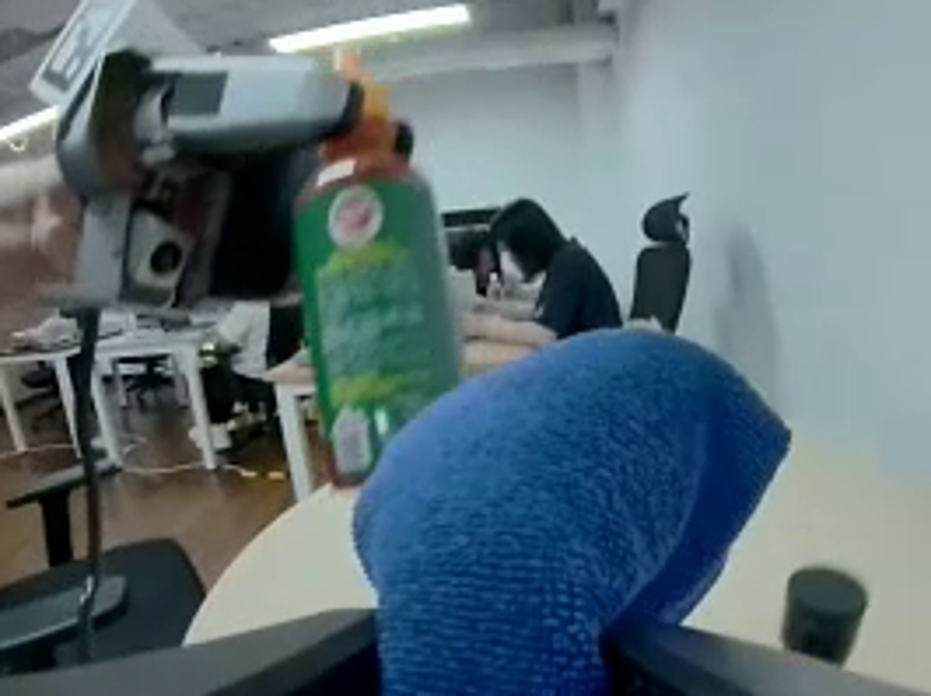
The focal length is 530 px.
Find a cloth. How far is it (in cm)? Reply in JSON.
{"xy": [575, 498], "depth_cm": 8.6}
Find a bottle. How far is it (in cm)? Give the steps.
Position in the image: (365, 218)
Edge pixels: (302, 278), (444, 256)
Apparent size = sqrt((444 - 302)^2 + (278 - 256)^2) = 144 px
Physical size ≈ 4.9 cm
Depth = focal length * physical size / apparent size = 530 * 4.9 / 144 = 18.0 cm
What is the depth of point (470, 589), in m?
0.081
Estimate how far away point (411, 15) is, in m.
2.750
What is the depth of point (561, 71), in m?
3.779
